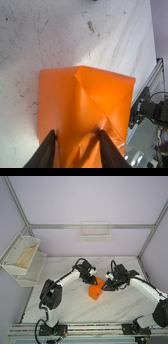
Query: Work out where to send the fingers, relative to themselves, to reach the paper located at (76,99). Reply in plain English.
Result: I'd say 0.0 in left, 1.7 in up and 0.0 in back.
